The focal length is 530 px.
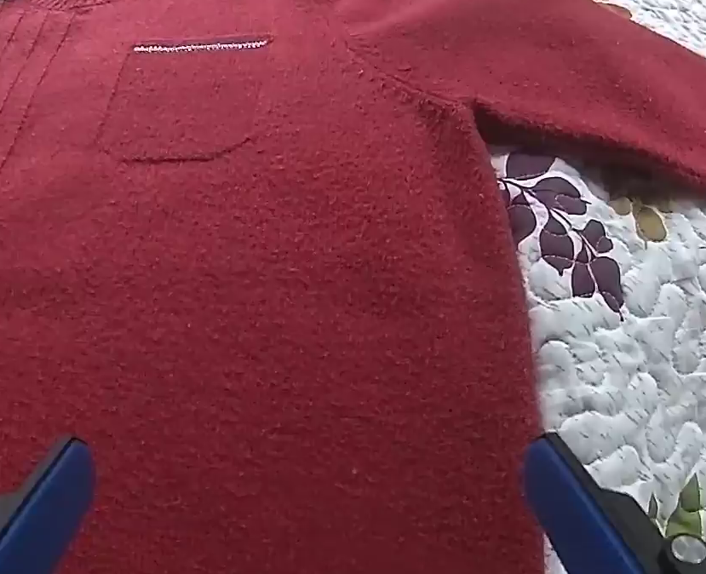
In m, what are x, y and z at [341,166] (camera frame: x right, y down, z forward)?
(-0.005, -0.055, 0.233)

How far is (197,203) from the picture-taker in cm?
22.5

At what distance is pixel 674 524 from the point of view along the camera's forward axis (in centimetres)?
17.7

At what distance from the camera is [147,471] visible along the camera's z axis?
0.556 feet

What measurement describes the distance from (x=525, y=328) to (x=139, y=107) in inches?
8.66

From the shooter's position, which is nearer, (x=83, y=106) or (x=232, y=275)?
(x=232, y=275)

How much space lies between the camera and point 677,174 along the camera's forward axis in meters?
0.23

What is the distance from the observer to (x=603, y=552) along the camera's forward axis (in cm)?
7.6

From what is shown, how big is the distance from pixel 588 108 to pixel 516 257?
0.374 feet

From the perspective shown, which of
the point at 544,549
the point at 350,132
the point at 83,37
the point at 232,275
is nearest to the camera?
the point at 544,549

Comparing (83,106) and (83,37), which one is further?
(83,37)

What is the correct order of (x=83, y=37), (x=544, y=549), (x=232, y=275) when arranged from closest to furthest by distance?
(x=544, y=549) → (x=232, y=275) → (x=83, y=37)

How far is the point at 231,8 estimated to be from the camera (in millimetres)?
305

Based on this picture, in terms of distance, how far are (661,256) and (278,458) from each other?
193mm

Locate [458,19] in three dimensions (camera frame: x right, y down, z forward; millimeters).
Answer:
(65, -159, 279)

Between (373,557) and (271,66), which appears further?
(271,66)

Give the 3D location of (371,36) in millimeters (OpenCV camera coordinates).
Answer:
(13, -144, 277)

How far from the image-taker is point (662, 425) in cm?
19.0

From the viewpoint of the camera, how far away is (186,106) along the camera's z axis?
0.833 ft

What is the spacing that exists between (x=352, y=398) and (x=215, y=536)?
0.229 feet

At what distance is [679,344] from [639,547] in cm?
16.6

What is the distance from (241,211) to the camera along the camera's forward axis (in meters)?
0.22

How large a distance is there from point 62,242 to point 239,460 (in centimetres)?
12.6
